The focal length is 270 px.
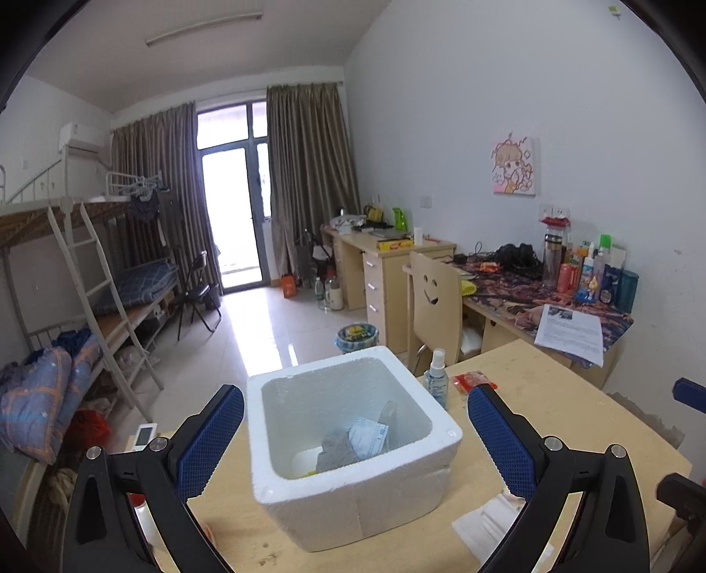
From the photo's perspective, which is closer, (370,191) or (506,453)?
(506,453)

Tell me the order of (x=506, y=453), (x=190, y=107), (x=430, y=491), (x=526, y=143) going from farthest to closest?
(x=190, y=107), (x=526, y=143), (x=430, y=491), (x=506, y=453)

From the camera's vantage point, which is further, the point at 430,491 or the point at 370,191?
the point at 370,191

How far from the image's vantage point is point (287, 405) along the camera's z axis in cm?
31.1

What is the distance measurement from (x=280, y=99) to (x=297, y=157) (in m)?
0.883

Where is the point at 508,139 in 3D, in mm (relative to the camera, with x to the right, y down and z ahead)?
(778, -855, 1025)

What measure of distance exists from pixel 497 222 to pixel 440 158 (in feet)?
2.230

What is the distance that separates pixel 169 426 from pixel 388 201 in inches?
104.69

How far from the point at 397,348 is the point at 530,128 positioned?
1595mm

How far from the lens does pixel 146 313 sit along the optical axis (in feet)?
6.398

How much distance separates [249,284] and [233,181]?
143.3cm

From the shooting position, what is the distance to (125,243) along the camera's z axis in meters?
2.573

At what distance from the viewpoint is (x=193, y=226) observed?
2888 millimetres

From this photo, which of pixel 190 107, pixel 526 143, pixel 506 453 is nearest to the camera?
pixel 506 453

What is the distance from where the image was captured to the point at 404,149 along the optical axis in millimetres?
2021

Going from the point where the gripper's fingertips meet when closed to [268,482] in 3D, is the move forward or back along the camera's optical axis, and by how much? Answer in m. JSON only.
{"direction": "forward", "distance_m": 0.037}

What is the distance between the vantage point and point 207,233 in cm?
303.8

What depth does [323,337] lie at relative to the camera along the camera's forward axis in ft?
7.288

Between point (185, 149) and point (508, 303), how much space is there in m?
3.699

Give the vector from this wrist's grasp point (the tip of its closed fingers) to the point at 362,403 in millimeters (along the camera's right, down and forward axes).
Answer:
(9, 92, 210)

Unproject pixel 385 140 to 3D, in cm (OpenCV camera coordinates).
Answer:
(29.7, -162.7, 229.4)

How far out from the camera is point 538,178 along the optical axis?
0.950m

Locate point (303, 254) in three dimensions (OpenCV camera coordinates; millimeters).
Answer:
(-601, -610, 3085)

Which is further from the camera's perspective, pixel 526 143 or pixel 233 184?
pixel 233 184

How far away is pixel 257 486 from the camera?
0.536 feet

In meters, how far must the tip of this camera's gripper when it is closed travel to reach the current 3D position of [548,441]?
0.092

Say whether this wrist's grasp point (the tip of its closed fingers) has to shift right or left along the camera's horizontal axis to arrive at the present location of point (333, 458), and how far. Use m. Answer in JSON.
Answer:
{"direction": "left", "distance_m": 0.024}
